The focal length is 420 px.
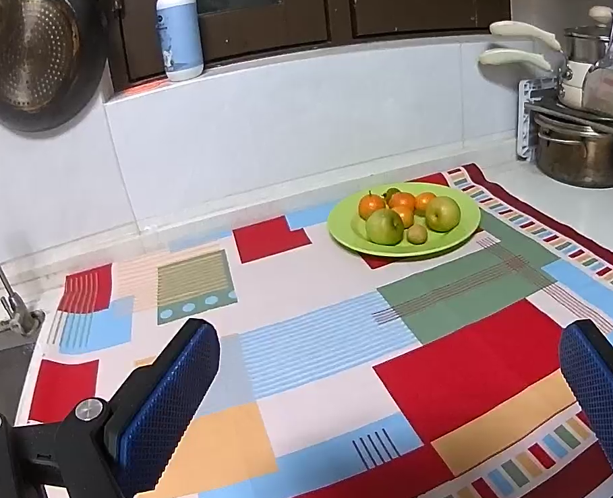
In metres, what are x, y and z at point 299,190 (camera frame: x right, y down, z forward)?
(-0.012, -0.093, 0.659)

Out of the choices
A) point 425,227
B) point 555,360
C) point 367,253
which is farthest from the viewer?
point 425,227

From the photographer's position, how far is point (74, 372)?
0.425 meters

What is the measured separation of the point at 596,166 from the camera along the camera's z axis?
22.43 inches

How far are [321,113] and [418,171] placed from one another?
20.5 centimetres

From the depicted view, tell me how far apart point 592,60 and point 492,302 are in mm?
475

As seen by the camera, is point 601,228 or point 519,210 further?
point 519,210

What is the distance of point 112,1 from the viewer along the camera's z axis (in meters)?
0.500

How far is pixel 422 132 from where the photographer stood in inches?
27.03

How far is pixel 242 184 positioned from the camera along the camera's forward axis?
0.644m

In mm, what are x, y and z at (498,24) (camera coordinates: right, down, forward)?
(309, -376, 564)

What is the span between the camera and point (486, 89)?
67.8 cm

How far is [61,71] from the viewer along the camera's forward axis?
447 mm

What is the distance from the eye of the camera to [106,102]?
527 millimetres

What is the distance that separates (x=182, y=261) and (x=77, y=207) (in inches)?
7.58

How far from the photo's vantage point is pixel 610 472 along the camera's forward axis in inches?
8.55

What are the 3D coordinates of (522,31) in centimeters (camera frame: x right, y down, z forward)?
(35.0, -36.3, 55.1)

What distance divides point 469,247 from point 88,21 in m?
0.598

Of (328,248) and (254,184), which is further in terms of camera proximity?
(254,184)

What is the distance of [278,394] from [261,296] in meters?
0.162

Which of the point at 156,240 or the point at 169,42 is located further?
the point at 156,240

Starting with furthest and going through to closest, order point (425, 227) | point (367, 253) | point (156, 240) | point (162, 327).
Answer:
1. point (156, 240)
2. point (425, 227)
3. point (367, 253)
4. point (162, 327)

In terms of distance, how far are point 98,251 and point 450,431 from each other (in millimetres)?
559
